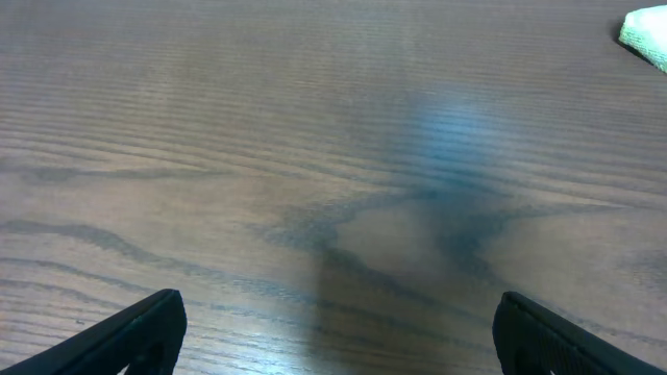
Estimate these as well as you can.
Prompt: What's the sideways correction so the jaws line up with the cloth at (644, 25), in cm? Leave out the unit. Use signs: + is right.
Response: +22.0

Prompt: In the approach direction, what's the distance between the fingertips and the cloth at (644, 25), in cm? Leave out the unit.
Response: 19.5

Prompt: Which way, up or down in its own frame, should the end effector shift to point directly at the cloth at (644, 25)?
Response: up

